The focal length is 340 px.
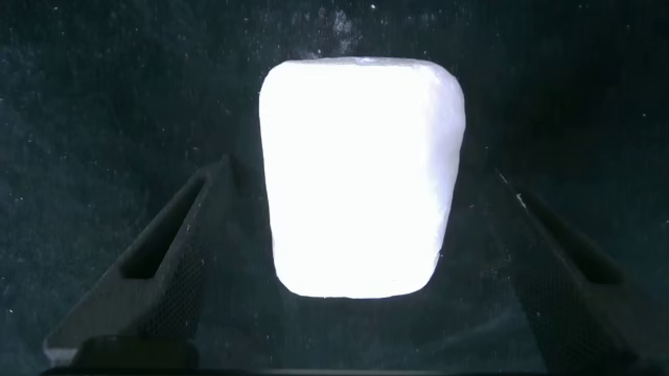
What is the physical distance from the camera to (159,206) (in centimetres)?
12.4

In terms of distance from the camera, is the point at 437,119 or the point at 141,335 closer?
the point at 141,335

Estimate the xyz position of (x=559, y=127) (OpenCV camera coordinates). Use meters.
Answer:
(0.075, -0.021, 0.111)

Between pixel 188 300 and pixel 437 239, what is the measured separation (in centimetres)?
7.8

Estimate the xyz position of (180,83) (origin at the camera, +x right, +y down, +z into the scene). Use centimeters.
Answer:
(-4.6, -3.3, 10.2)

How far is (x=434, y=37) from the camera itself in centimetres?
9.7

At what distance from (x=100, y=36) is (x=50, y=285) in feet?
0.368

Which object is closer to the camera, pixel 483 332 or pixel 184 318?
pixel 184 318

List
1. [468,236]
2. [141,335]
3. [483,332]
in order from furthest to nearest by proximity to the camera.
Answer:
[483,332]
[468,236]
[141,335]

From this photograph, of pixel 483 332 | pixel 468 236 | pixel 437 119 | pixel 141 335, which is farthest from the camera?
pixel 483 332

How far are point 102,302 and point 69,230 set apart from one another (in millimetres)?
79

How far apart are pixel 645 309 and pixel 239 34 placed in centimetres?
11.6

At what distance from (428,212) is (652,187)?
8.8 cm

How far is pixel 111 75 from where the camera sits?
0.331 ft

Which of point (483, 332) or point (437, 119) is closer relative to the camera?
point (437, 119)

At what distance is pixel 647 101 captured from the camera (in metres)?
0.107

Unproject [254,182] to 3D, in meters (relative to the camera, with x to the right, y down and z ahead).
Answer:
(-0.027, -0.003, 0.119)

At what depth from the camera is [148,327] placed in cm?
6.8

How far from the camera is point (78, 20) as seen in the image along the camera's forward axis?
0.306 feet

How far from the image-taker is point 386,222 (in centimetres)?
10.7

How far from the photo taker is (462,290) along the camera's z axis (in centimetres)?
14.6

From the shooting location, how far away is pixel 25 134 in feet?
0.359

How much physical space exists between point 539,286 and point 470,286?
57 millimetres
